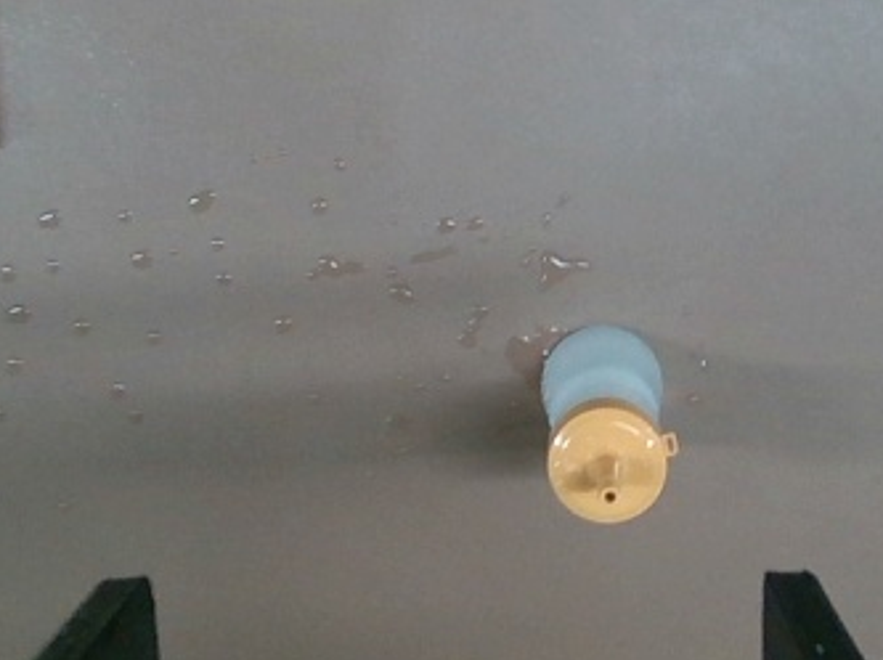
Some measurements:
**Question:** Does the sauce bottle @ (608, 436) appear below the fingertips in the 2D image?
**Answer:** no

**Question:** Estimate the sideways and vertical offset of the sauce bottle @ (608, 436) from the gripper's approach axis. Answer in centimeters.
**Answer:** right 5, down 7

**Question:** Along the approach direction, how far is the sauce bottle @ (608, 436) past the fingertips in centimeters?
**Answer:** 28

